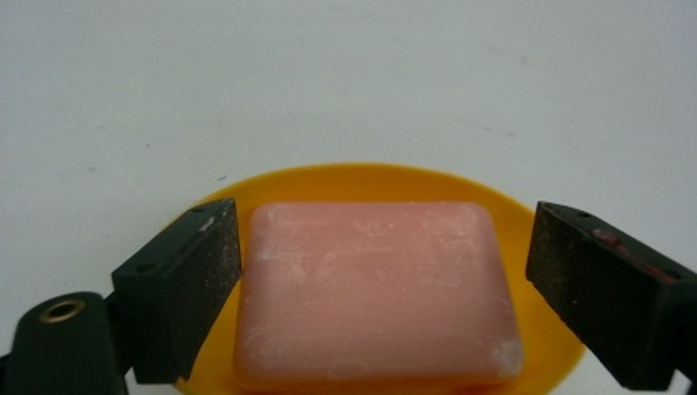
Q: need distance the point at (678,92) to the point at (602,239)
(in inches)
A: 9.7
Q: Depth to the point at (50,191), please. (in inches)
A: 6.4
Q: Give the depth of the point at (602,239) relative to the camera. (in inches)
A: 2.9
